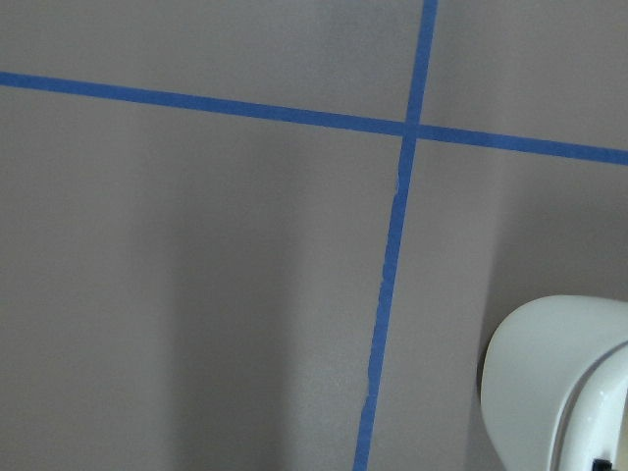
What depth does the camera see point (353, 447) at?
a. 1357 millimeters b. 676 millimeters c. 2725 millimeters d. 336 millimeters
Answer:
d
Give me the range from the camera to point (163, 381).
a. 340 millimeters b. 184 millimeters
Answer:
a
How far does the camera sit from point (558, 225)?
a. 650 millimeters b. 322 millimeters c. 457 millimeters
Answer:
b
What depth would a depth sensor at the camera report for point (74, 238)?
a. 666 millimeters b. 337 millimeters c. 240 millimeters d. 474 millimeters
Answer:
b
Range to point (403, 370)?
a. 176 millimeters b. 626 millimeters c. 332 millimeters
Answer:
c
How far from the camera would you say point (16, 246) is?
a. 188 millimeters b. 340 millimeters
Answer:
b
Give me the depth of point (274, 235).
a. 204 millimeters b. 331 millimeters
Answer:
b
